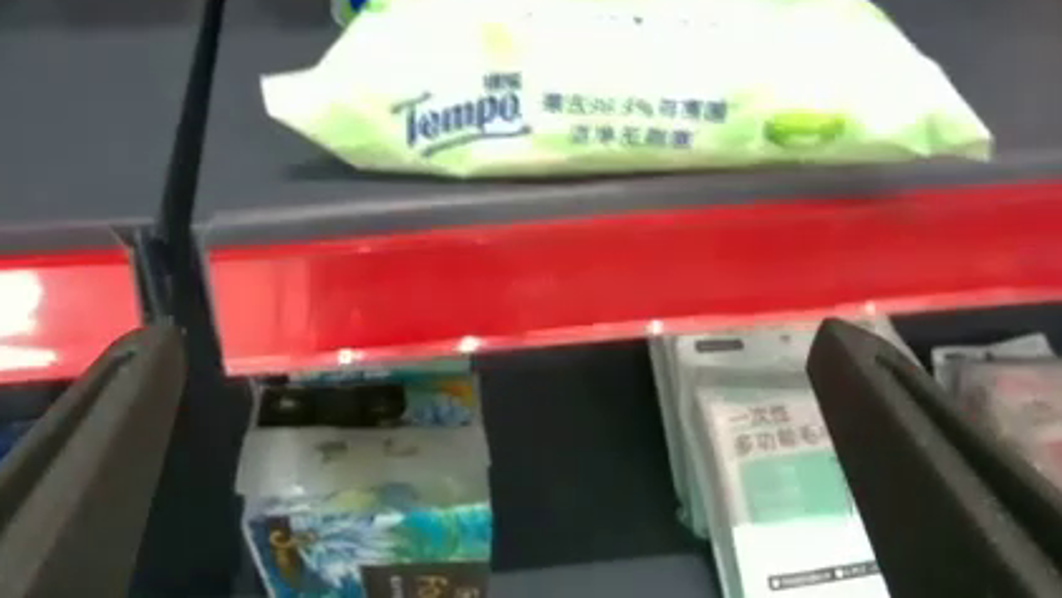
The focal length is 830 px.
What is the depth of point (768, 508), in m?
0.581
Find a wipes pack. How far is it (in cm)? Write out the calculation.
Pixel: (558, 46)
Edge pixels: (331, 49), (914, 49)
Size in the image = 914 - 331 = 583 px
Actual size ≈ 16.5 cm
Distance from the camera = focal length × actual size / size in the image = 830 × 16.5 / 583 = 23.5 cm
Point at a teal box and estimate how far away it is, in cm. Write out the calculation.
Pixel: (367, 523)
Edge pixels: (243, 526), (490, 511)
Size in the image = √((490 - 243)² + (526 - 511)²) = 247 px
Actual size ≈ 13.3 cm
Distance from the camera = focal length × actual size / size in the image = 830 × 13.3 / 247 = 44.7 cm
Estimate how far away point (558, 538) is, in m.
0.655
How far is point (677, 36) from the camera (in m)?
0.227
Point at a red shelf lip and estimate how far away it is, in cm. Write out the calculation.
Pixel: (467, 288)
Edge pixels: (722, 209), (731, 324)
Size in the image = √((731 - 722)² + (324 - 209)²) = 115 px
Actual size ≈ 3.8 cm
Distance from the camera = focal length × actual size / size in the image = 830 × 3.8 / 115 = 27.4 cm
